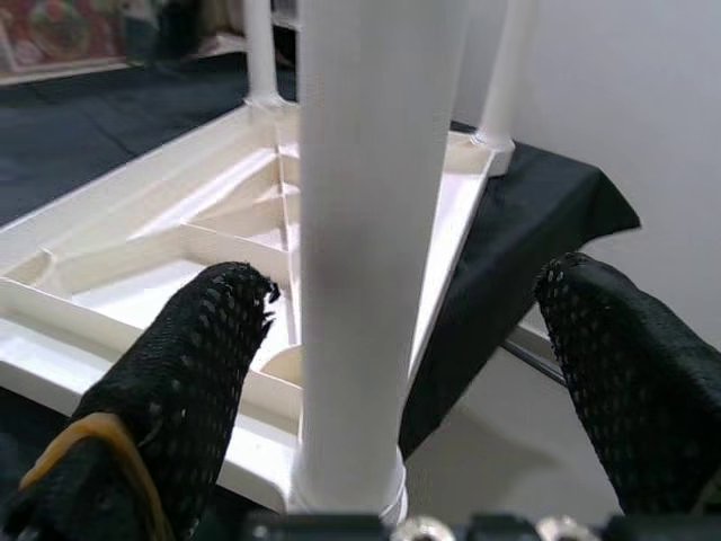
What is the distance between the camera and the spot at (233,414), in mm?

83mm

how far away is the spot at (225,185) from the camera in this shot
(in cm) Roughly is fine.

44cm

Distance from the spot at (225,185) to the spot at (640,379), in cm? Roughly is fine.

43cm

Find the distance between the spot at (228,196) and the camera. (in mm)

426mm

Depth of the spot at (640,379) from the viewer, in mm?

67mm

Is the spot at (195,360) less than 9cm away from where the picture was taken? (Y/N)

Y

